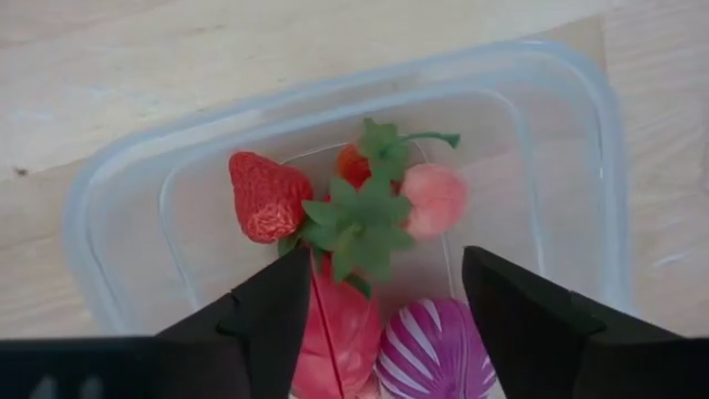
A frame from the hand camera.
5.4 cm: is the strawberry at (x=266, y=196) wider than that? No.
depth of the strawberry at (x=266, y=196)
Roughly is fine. About 13 cm.
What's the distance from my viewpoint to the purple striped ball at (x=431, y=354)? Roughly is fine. About 14 cm.
